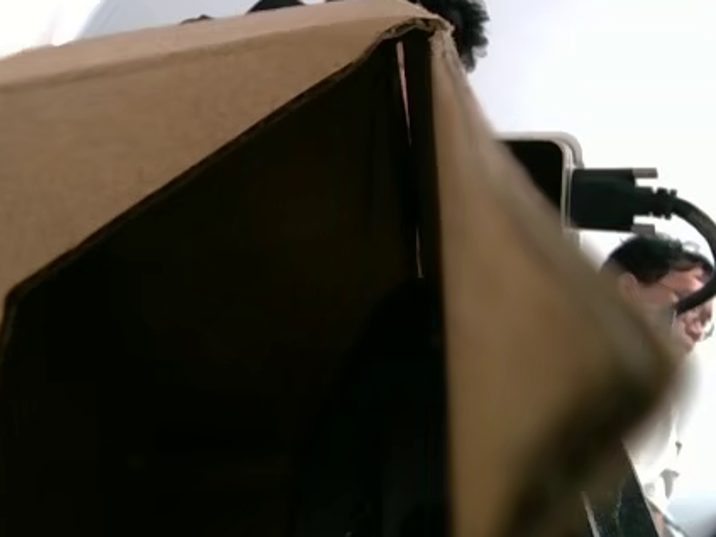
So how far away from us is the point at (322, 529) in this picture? Looks like 6.3 cm.
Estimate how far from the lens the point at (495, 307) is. Looks like 6.6 cm.
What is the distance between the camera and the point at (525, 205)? 6.7 cm from the camera.
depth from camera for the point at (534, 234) 6.3 cm or so.
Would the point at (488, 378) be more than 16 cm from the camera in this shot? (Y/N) N
